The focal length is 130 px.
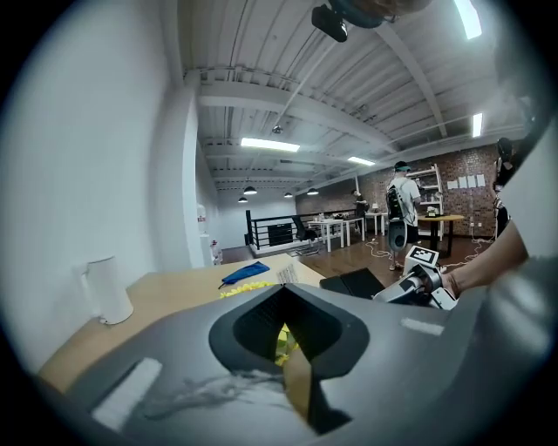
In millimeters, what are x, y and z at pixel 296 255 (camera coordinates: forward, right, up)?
(3138, 390, -897)

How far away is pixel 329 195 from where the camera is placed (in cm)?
530.1

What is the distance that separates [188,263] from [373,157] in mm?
5637

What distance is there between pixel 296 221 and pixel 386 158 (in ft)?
12.256

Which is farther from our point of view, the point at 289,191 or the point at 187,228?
the point at 289,191

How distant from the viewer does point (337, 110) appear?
197.8cm

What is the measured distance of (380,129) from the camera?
2.497m

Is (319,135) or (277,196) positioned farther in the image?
(277,196)

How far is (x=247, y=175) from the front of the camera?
4787 mm

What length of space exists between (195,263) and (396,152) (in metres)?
5.340

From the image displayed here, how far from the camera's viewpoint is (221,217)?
15.463 feet

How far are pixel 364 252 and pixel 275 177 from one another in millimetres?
3913

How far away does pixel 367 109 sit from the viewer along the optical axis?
1876 millimetres

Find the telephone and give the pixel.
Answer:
(357, 282)

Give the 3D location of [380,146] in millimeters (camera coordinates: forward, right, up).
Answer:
(2812, 2718, 1982)

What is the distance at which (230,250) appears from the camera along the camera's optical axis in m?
4.286

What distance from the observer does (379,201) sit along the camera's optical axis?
4165mm

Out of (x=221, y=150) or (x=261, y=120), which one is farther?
(x=221, y=150)
